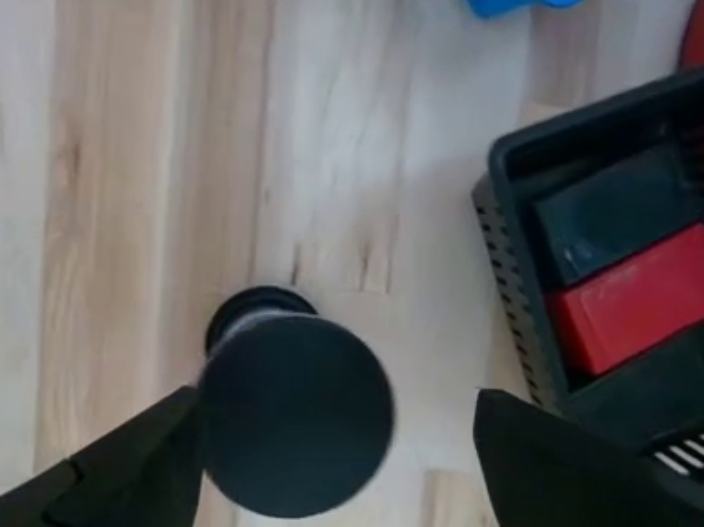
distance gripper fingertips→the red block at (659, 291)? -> It's 17.6 cm.
